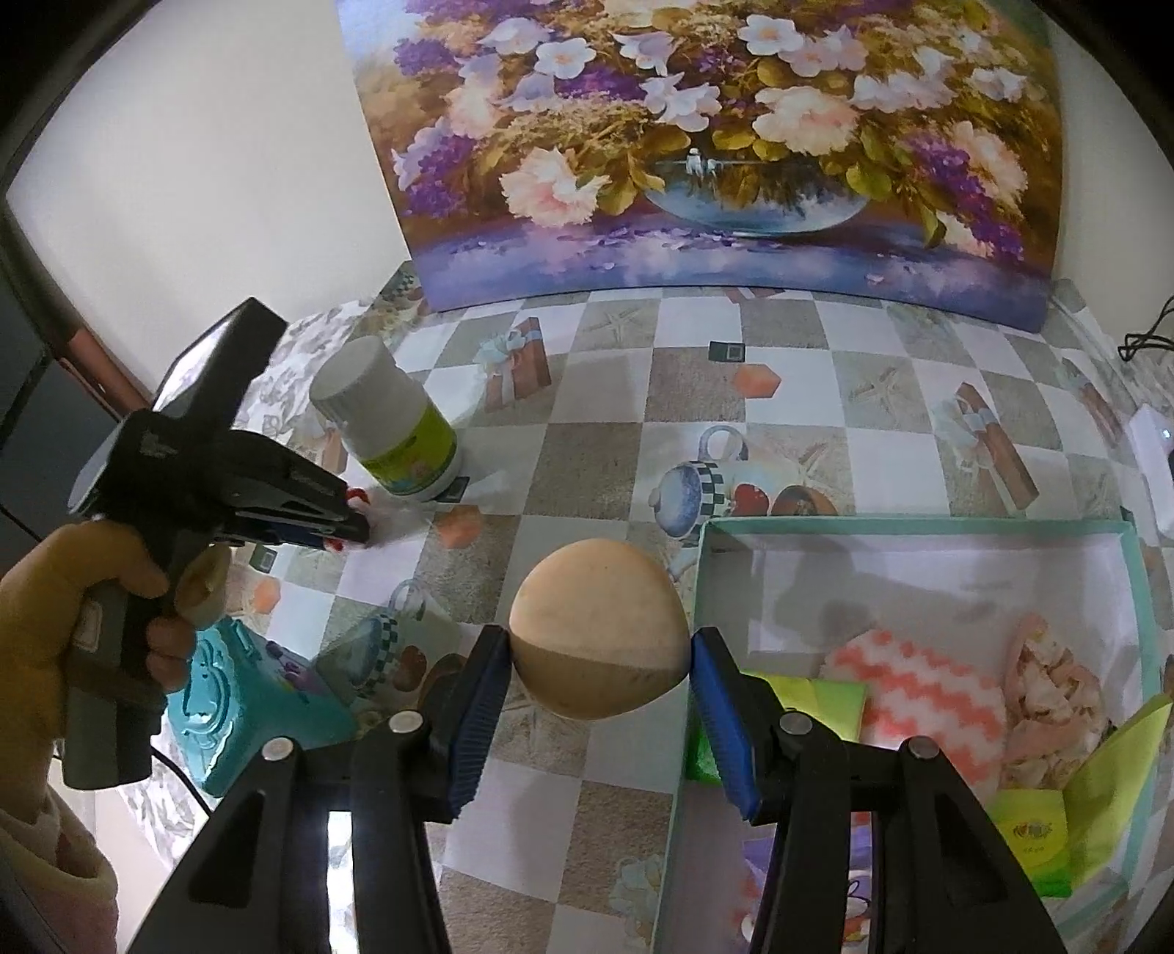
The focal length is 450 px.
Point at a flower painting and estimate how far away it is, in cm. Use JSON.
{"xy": [739, 177], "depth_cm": 24.9}
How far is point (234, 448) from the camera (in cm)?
13.0
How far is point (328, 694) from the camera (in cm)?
21.3
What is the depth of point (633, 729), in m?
0.189
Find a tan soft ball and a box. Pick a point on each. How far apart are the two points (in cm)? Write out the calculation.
Tan soft ball: pixel (596, 617), depth ≈ 11.3 cm
Box: pixel (789, 588), depth ≈ 20.0 cm
Difference in the image plane ≈ 9.3 cm
Depth difference = 20.0 - 11.3 = 8.7 cm
Distance = sqrt(difference in the image plane^2 + depth difference^2) = sqrt(9.3^2 + 8.7^2) = 12.7 cm
